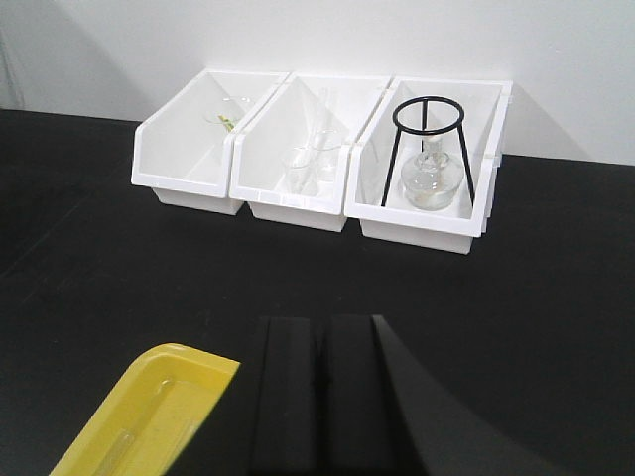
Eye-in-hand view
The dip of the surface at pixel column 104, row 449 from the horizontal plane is 66 degrees.
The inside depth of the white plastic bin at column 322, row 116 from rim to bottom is 10.6 centimetres.
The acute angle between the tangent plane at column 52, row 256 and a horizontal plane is 0 degrees.
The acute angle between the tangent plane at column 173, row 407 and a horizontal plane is 2 degrees.
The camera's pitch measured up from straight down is 47 degrees.
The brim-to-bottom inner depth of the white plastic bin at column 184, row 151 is 10.7 centimetres.
